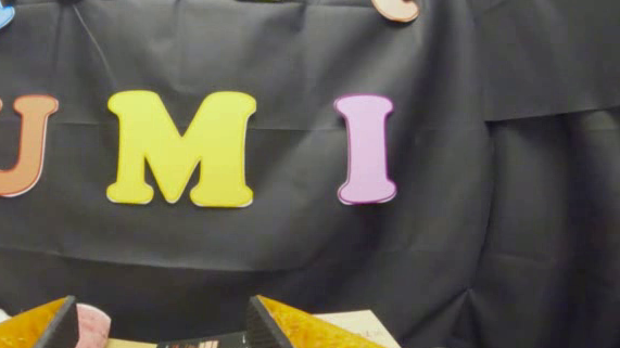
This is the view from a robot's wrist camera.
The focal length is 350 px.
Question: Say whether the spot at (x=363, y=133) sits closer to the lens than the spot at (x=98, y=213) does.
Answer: no

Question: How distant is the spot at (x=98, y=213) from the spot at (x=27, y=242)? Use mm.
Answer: roughly 225 millimetres

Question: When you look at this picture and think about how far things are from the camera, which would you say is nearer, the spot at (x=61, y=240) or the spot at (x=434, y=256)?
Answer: the spot at (x=61, y=240)

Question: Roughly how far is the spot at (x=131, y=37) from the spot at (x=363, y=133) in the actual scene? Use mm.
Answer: roughly 642 millimetres

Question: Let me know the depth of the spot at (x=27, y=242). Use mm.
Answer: roughly 651 millimetres

